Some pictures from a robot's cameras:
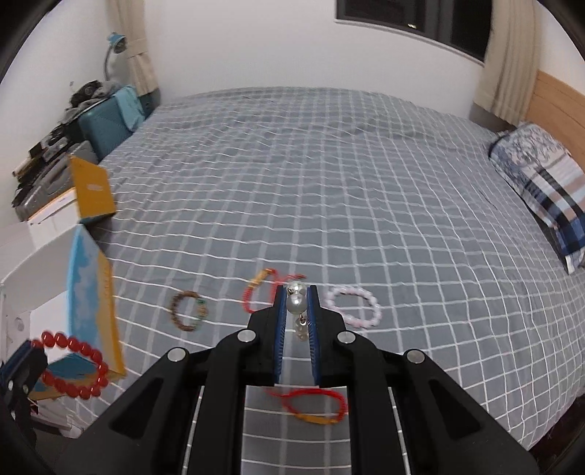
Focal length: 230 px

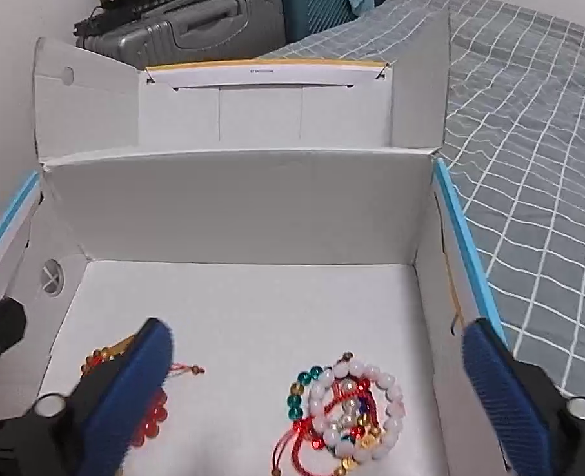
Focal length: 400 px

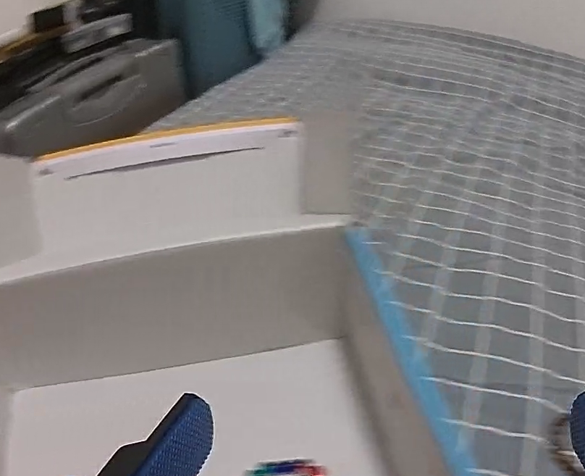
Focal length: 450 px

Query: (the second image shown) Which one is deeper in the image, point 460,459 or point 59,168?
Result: point 59,168
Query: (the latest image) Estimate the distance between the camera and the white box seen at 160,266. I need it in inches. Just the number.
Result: 11.9
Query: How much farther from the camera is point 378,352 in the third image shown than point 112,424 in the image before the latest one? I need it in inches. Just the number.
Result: 7.6
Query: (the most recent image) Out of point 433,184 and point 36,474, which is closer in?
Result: point 36,474
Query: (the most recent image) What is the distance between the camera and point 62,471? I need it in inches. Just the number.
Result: 11.3
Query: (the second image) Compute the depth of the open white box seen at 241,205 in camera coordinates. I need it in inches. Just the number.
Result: 12.5
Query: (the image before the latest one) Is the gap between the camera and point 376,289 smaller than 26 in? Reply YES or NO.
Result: YES.
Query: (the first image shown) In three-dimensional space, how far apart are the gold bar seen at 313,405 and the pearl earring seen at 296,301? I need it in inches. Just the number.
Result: 7.6
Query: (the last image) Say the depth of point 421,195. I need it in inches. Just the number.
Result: 22.1
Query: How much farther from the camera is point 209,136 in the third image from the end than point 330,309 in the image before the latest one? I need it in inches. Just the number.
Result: 14.6
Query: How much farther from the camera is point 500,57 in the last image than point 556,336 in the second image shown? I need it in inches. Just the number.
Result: 26.1
